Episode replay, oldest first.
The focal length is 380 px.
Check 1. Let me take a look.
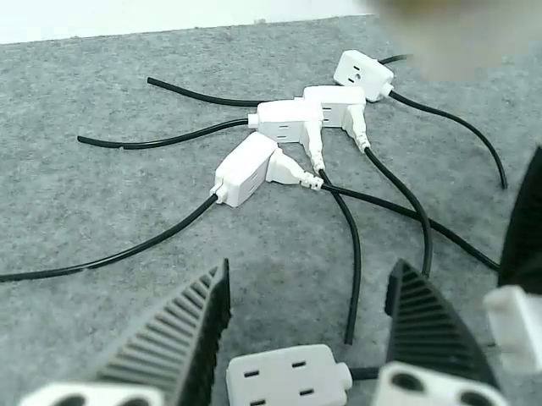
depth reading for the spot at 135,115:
314 millimeters
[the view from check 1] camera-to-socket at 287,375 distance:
169 millimeters
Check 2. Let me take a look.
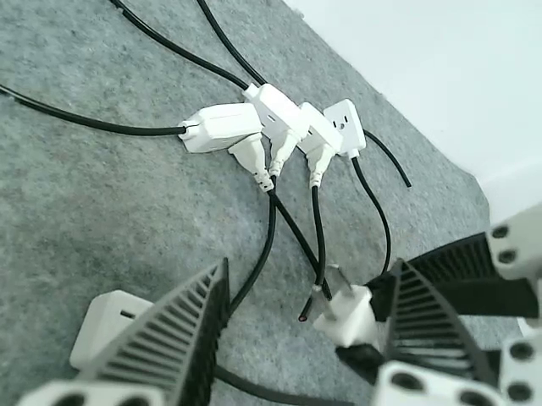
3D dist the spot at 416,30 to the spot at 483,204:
393 millimeters
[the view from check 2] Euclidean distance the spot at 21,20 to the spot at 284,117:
169 millimeters
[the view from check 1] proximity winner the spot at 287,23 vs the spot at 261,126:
the spot at 261,126
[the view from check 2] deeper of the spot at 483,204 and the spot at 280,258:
the spot at 483,204
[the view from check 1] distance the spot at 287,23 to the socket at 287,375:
408 millimeters
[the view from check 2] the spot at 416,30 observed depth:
463 millimeters
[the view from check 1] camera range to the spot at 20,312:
195 millimeters
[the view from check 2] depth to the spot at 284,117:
286 millimeters
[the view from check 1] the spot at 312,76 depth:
379 millimeters
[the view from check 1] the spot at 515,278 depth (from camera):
129 millimeters
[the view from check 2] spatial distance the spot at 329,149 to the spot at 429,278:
187 millimeters
